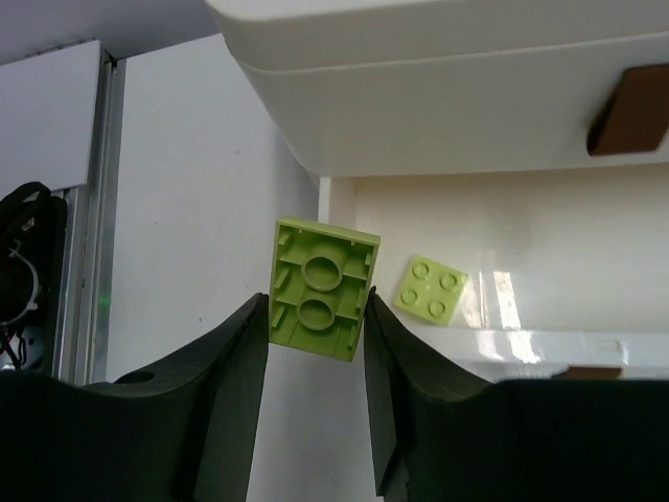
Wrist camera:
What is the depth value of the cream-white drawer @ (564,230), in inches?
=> About 9.1 inches.
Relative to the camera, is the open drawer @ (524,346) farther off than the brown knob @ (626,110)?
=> Yes
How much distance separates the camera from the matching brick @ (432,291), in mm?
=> It's about 222 millimetres away.
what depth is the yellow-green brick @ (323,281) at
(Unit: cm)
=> The depth is 13.4 centimetres.
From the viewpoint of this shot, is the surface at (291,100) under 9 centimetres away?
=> No
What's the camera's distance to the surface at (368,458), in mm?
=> It's about 302 millimetres away.
